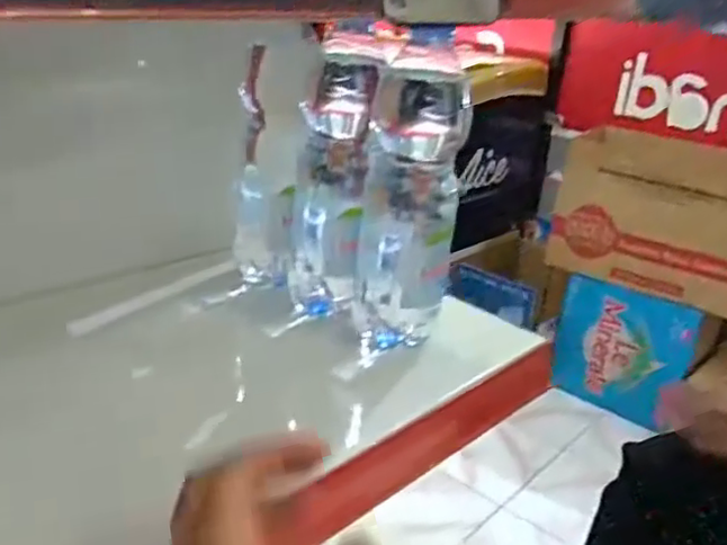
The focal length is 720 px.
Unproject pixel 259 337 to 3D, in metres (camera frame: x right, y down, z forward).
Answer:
(-0.078, 0.048, 0.539)

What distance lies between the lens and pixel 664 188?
2107 mm

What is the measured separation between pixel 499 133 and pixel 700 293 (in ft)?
2.810

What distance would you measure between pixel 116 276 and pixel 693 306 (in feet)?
4.824

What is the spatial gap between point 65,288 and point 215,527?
0.301 m

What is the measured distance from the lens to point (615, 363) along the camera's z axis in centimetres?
181.0

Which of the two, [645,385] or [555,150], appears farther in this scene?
[555,150]

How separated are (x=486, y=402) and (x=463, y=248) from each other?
1.998m

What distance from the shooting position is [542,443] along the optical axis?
167.5 cm

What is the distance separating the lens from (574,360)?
189.8cm

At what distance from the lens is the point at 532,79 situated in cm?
209.8

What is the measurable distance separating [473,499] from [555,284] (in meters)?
0.728

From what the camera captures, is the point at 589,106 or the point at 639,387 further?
the point at 589,106

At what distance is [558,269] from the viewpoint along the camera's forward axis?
1985mm

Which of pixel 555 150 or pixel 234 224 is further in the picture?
pixel 555 150

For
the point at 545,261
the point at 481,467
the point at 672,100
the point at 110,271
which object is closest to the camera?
the point at 110,271

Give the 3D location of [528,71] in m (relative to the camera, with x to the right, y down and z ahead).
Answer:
(0.479, -0.584, 2.101)

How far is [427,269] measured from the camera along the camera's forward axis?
50.6 cm

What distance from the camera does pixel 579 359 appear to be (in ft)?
6.175

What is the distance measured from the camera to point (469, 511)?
147.7 centimetres

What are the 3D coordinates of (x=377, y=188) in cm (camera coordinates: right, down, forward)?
(1.0, -5.9, 50.9)

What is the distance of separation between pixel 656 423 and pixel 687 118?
2.576 feet

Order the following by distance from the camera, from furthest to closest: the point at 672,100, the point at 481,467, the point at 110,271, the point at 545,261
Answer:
the point at 545,261 > the point at 672,100 > the point at 481,467 > the point at 110,271
